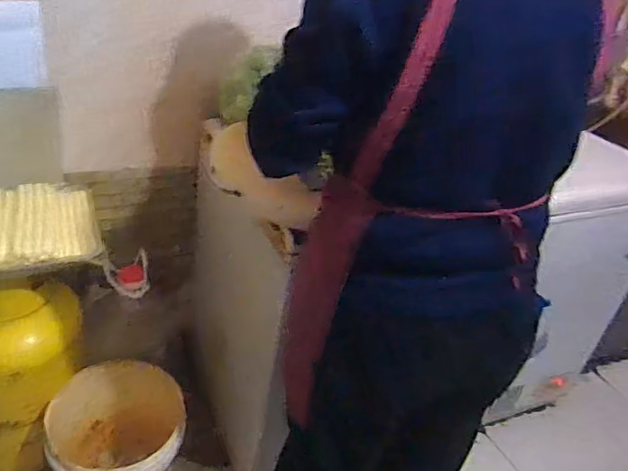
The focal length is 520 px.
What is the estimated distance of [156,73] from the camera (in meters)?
1.23

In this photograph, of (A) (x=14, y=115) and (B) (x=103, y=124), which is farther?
(B) (x=103, y=124)

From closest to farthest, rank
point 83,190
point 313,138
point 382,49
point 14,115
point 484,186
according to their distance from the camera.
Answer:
point 382,49, point 313,138, point 484,186, point 14,115, point 83,190

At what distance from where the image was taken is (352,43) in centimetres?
57.3

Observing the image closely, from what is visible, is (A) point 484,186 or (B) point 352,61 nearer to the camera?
(B) point 352,61

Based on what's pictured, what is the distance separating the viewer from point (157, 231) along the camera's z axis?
1393mm

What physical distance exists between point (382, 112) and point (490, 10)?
0.862 feet

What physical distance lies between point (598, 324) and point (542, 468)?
19.03 inches

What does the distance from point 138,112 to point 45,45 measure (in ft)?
0.87

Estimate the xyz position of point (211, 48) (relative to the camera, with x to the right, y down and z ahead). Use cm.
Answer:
(-25.8, -46.9, 125.1)

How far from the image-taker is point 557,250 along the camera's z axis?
5.459 ft

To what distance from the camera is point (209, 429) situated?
4.591 ft

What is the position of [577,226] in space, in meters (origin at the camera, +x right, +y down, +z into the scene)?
(0.725, -0.034, 1.571)

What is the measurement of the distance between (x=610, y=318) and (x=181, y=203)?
1263 mm

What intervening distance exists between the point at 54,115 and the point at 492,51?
95.0 centimetres

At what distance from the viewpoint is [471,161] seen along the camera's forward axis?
33.26 inches

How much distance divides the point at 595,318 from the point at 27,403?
1.56m

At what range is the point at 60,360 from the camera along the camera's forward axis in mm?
1140

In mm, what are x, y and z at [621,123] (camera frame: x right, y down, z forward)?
(932, -354, 1723)

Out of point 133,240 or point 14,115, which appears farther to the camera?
point 133,240

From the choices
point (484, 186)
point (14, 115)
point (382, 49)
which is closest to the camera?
point (382, 49)

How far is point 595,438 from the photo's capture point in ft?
5.78

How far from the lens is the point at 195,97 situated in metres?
1.30
